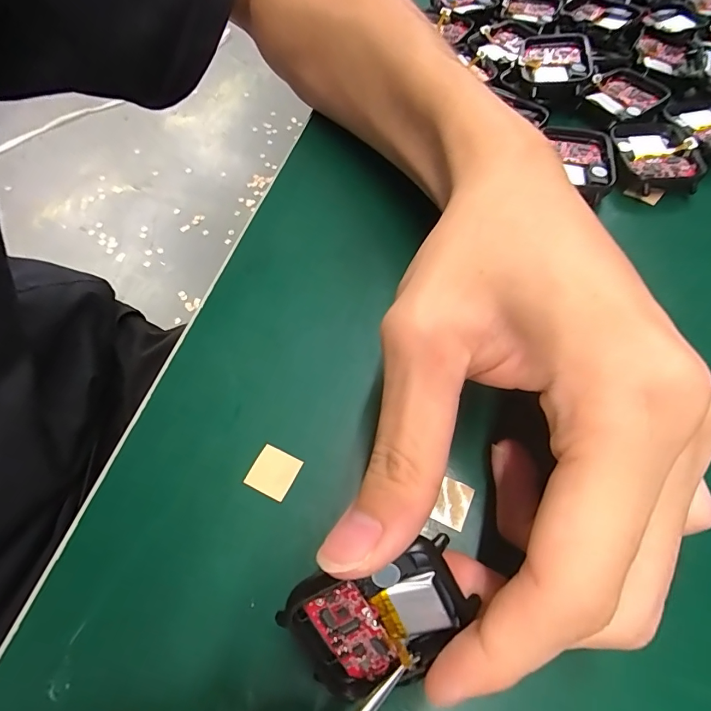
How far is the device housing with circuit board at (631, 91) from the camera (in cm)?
23.5
